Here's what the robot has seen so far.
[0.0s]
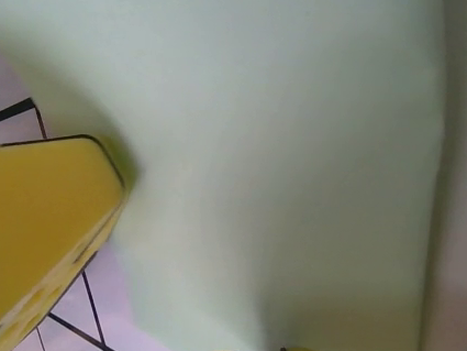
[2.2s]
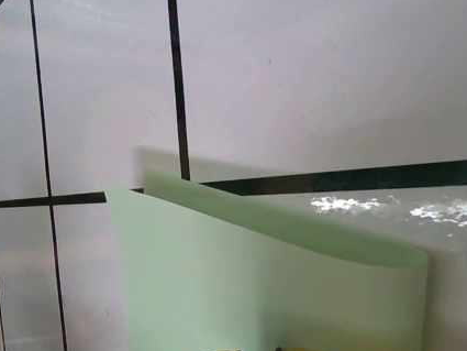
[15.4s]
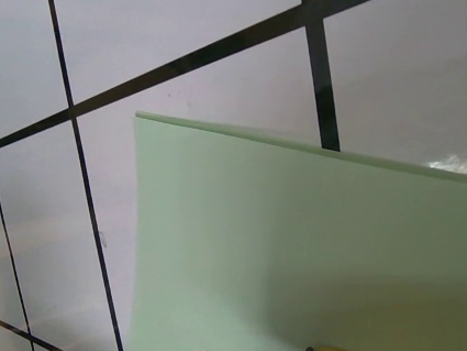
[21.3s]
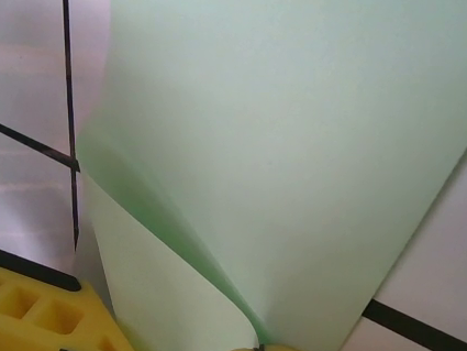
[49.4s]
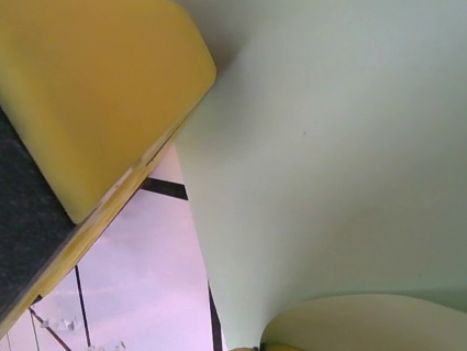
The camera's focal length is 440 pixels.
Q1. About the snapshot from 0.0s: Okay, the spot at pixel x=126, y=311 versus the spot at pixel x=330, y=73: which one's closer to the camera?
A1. the spot at pixel x=330, y=73

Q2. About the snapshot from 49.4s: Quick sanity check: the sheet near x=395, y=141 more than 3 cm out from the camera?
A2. yes

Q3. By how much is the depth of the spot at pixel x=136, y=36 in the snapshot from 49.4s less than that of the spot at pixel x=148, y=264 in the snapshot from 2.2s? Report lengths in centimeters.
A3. 6.7 cm

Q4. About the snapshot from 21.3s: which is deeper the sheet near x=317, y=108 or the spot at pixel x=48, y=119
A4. the spot at pixel x=48, y=119

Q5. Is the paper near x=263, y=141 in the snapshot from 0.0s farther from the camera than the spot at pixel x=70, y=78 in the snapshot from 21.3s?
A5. no

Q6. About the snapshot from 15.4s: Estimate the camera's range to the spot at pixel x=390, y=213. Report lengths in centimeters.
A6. 7.4 cm

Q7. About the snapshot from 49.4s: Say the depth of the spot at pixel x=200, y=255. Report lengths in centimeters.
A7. 11.0 cm

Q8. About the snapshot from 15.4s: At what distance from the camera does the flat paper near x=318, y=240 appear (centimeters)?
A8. 8.5 cm

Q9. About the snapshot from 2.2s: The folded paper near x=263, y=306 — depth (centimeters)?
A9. 9.8 cm

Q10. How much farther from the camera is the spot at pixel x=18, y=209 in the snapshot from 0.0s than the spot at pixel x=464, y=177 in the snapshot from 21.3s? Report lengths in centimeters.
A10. 2.3 cm

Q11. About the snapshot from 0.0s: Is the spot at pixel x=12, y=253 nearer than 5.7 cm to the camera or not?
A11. no

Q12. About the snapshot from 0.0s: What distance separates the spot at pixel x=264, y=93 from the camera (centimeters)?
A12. 7.9 cm

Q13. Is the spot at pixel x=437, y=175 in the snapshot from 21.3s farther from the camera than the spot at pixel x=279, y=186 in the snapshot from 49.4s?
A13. no

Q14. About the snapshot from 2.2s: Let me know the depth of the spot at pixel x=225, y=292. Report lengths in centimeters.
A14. 10.8 cm

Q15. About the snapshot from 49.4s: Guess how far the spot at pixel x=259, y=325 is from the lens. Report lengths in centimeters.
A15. 9.6 cm

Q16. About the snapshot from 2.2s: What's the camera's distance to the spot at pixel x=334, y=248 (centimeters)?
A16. 8.4 cm

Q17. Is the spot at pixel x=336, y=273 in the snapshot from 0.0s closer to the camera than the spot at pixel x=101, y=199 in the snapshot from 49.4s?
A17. no

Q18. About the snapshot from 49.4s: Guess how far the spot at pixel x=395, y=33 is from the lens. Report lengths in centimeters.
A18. 6.2 cm

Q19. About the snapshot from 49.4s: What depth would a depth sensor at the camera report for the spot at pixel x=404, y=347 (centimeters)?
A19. 6.7 cm

